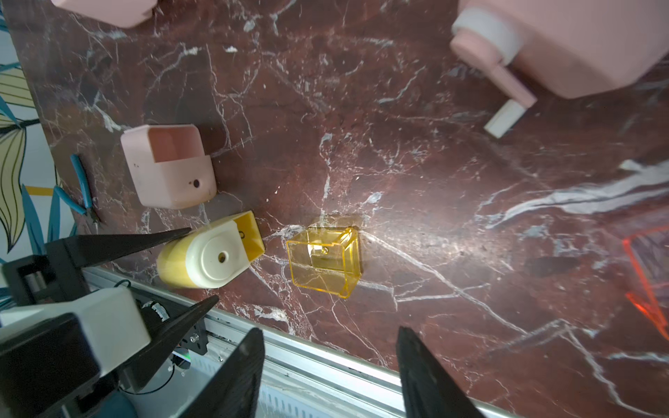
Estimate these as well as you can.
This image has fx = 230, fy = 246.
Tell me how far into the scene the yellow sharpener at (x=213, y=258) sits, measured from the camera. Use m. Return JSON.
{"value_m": 0.200}
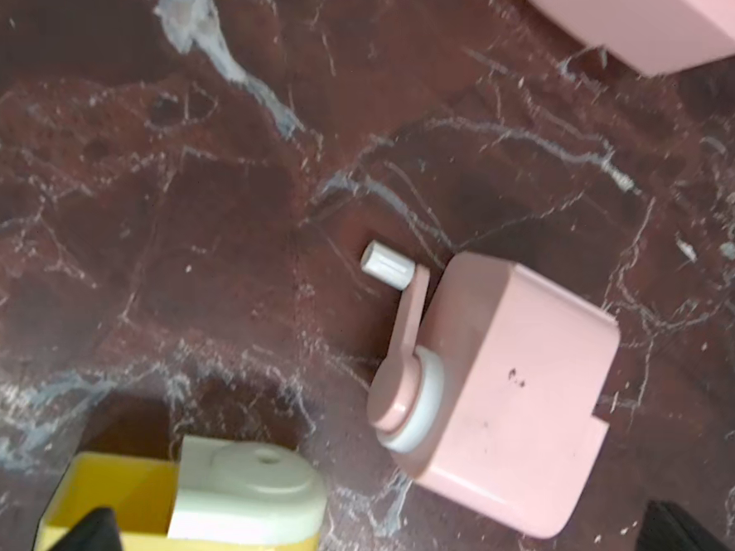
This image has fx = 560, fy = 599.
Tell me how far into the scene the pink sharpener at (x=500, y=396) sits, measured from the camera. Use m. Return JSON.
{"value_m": 0.189}
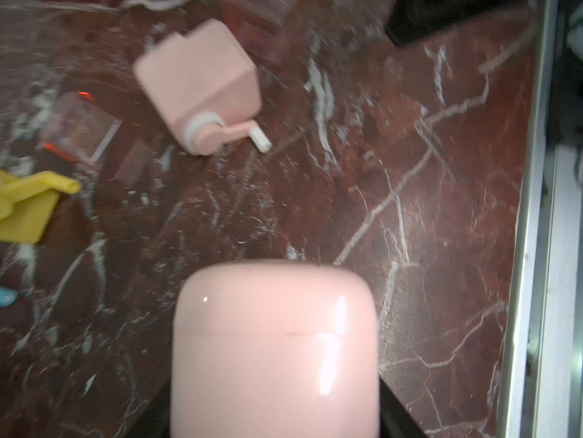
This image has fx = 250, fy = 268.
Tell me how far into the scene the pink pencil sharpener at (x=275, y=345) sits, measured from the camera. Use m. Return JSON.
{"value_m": 0.058}
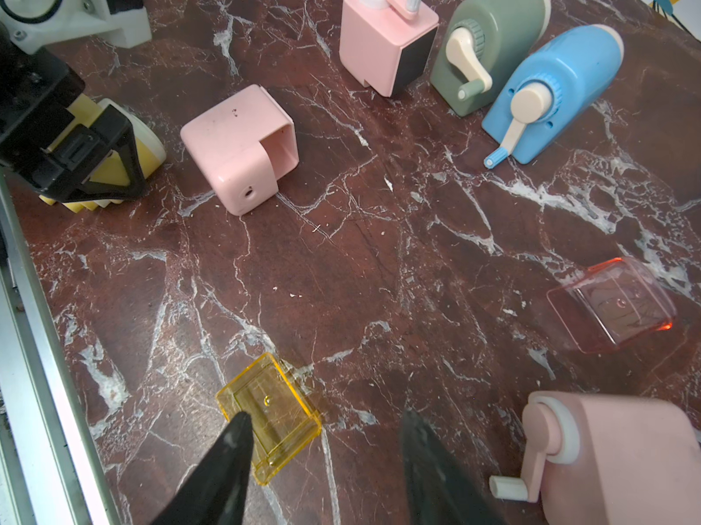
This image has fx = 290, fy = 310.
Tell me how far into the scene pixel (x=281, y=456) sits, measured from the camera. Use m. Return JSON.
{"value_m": 0.203}
